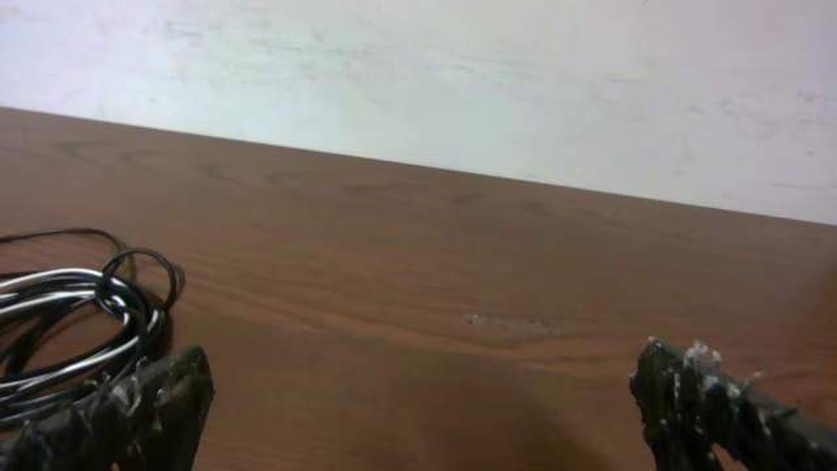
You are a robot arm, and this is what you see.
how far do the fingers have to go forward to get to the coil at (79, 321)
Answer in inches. 7.2
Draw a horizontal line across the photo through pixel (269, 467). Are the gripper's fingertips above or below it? above
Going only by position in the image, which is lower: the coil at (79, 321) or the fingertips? the fingertips
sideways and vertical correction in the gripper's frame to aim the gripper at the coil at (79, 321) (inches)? left 9.8, then down 4.6
